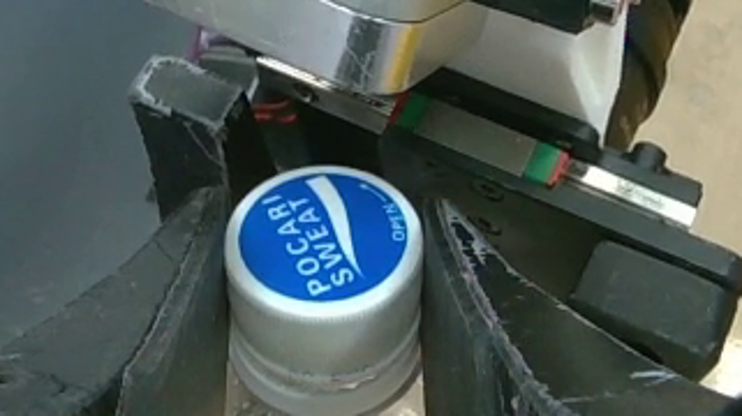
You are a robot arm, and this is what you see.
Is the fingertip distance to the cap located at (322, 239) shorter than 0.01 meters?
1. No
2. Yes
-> 1
